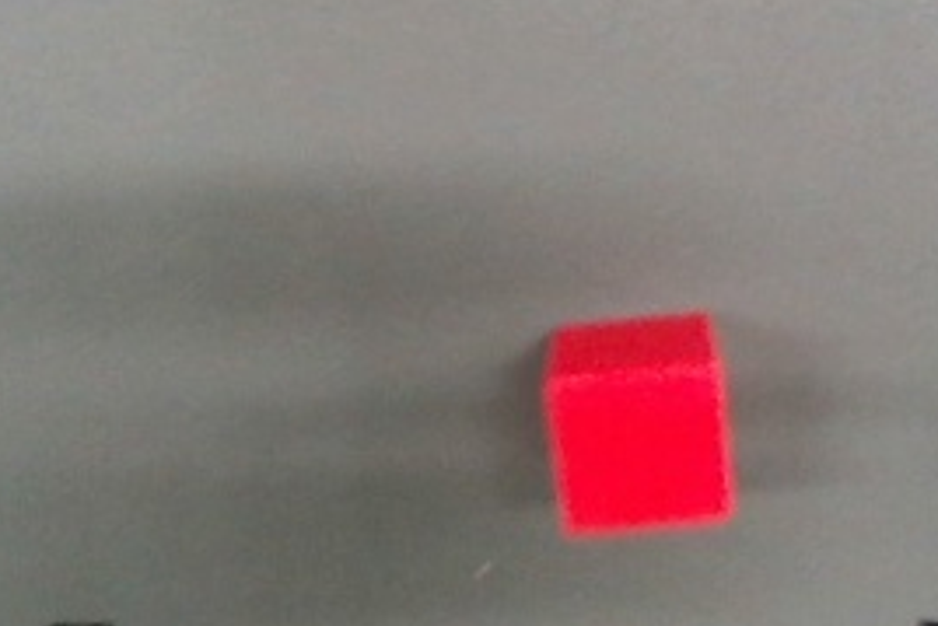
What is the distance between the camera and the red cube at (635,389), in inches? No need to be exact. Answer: 11 in from the camera.
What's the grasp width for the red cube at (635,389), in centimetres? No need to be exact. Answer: Roughly 3 cm.
